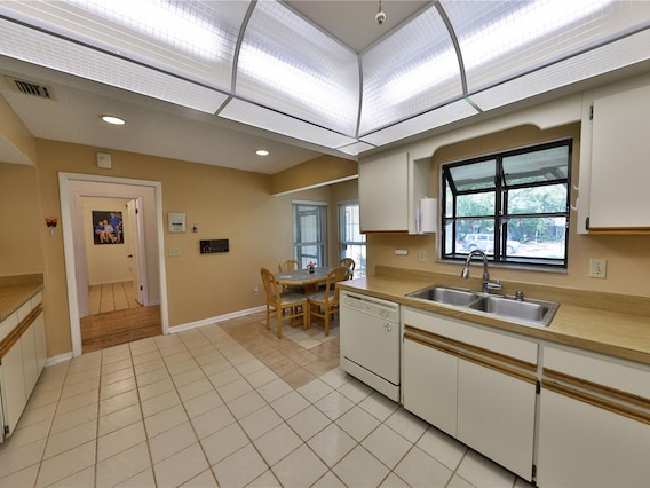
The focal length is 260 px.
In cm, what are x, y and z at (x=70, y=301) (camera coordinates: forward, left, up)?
(310, 284, -65)

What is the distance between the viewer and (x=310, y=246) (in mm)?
5735

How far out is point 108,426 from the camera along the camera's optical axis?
6.64 ft

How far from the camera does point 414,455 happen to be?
1654 mm

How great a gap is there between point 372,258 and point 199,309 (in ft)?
8.90

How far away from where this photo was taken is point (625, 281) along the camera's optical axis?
1526 millimetres

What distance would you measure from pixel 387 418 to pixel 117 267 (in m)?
7.75

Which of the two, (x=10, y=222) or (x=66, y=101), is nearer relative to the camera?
(x=66, y=101)

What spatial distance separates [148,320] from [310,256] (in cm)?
304

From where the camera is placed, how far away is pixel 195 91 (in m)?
1.57

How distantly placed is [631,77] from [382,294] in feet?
6.25

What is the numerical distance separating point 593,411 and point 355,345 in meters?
1.54

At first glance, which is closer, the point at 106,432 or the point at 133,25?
the point at 133,25

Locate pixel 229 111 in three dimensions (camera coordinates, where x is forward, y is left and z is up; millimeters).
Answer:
(1799, 632, 884)

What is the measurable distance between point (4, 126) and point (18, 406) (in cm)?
204

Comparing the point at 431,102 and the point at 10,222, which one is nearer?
the point at 431,102

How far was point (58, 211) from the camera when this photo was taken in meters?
3.00

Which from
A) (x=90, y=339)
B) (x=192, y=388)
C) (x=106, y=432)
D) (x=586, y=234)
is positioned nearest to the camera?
(x=586, y=234)

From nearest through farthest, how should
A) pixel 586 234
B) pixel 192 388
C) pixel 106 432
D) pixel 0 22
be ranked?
1. pixel 0 22
2. pixel 586 234
3. pixel 106 432
4. pixel 192 388

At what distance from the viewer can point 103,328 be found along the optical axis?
401cm

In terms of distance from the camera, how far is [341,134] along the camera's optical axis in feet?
7.06

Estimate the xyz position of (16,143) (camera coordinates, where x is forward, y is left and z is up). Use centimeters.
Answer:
(227, 250, 82)

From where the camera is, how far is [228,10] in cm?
131
